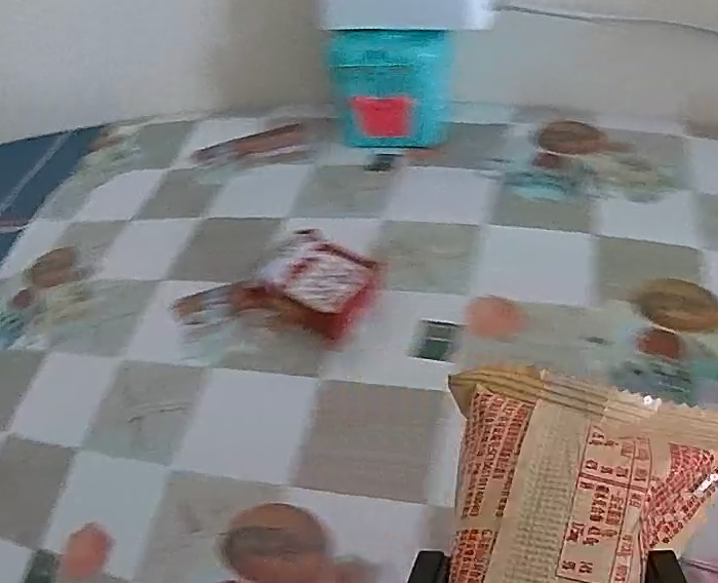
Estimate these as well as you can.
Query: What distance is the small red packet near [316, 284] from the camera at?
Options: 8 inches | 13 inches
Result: 13 inches
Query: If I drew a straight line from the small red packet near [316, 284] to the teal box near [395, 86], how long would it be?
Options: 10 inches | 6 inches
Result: 6 inches
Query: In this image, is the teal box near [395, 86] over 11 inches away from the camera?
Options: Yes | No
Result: Yes
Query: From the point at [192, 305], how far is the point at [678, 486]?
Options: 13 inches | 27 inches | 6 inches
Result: 13 inches
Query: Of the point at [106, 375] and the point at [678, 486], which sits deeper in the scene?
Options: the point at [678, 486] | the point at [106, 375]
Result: the point at [106, 375]
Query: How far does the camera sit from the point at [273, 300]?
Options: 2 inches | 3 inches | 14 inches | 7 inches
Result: 14 inches
